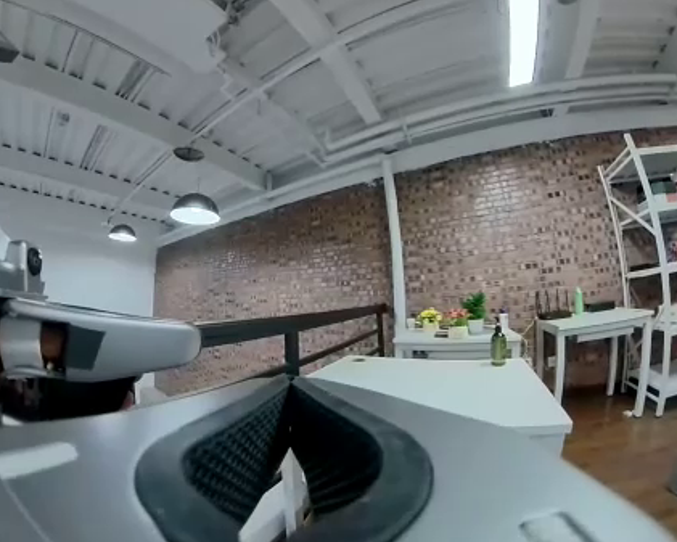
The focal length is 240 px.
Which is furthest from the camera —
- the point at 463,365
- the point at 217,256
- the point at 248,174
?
the point at 217,256

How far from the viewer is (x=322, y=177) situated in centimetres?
255.6

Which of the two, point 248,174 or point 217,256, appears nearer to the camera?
point 248,174

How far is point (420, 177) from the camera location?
226.9cm

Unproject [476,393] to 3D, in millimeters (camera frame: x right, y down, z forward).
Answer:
(391, 335, 613)

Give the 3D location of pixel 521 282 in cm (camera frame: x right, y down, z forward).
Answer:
(153.2, 10.2, 184.8)

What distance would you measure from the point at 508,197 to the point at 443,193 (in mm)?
587

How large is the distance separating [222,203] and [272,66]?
2570 millimetres

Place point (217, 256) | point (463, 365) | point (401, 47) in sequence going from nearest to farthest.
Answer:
point (463, 365) < point (401, 47) < point (217, 256)

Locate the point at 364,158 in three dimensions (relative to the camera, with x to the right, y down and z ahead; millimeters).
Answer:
(288, -1151, 2382)

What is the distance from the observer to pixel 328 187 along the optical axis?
8.781 ft

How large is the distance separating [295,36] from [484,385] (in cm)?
211.9

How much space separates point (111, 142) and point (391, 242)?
3141 millimetres

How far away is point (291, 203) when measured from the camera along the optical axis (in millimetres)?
2898

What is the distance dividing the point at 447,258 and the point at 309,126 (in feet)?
5.88

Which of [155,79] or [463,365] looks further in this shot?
[155,79]

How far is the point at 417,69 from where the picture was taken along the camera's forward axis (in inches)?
64.22

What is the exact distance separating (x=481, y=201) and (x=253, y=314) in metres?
2.86

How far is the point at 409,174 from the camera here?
2.32m

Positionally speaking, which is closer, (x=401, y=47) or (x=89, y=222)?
(x=401, y=47)

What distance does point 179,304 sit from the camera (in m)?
3.87

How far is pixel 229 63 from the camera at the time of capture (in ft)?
4.05

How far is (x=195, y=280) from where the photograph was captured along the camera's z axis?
3678 millimetres
